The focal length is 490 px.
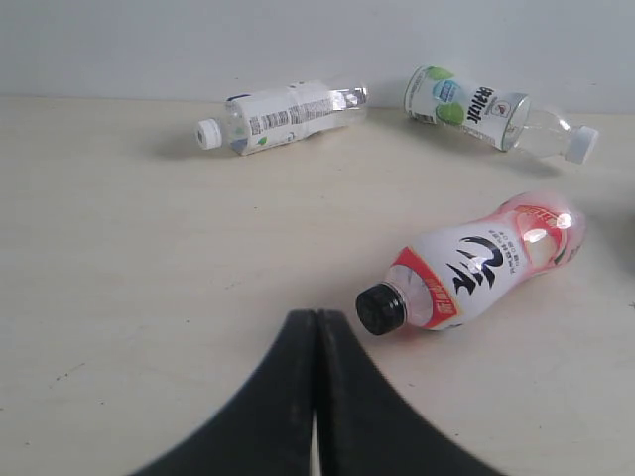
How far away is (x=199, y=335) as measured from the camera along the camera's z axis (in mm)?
339

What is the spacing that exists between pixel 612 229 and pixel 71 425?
48.5cm

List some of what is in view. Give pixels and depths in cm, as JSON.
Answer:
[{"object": "counter", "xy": [119, 258], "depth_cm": 39.7}]

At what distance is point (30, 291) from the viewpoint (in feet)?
1.19

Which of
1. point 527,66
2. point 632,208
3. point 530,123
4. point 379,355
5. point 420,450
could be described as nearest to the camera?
point 420,450

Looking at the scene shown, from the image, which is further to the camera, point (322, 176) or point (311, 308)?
point (322, 176)

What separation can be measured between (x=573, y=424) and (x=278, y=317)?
202mm

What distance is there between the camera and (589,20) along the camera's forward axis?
25.20 inches

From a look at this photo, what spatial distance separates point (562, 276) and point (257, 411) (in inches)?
16.10

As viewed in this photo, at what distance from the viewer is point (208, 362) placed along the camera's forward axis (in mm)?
322

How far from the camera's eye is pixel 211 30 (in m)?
0.60

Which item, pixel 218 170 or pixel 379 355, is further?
pixel 218 170

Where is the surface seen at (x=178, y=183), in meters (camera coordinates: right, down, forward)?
(-0.139, -0.032, 0.492)

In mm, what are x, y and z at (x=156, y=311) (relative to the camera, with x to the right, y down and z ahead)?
(-115, 69, 354)

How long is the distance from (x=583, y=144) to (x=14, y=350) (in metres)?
0.56

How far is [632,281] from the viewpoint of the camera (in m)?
0.42

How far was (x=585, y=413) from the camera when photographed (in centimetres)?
31.2

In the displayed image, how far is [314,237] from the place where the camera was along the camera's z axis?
0.44 meters
